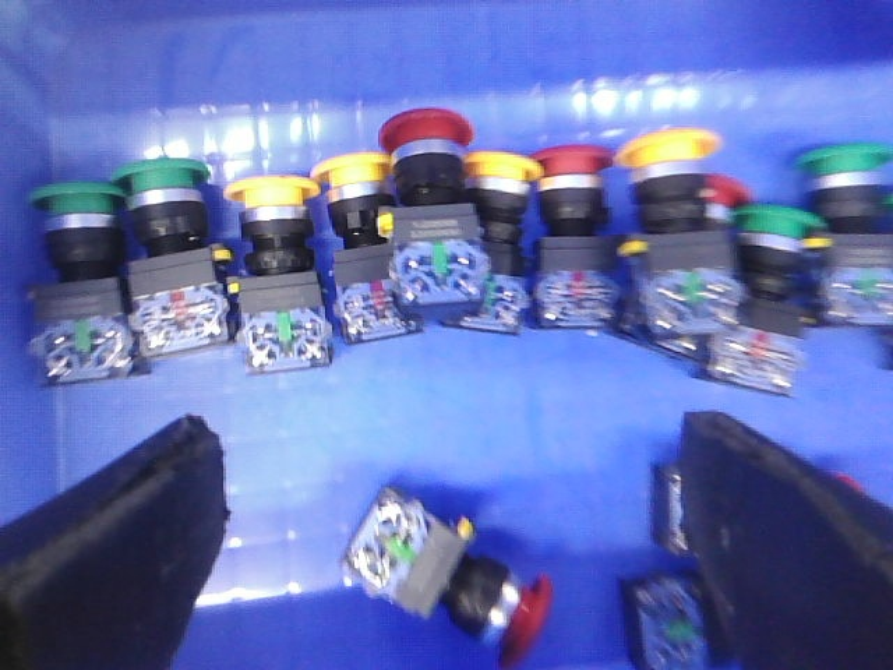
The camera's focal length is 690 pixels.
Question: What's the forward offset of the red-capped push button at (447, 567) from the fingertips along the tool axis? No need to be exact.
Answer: ~4 in

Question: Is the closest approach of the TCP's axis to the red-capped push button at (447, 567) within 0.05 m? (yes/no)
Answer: no

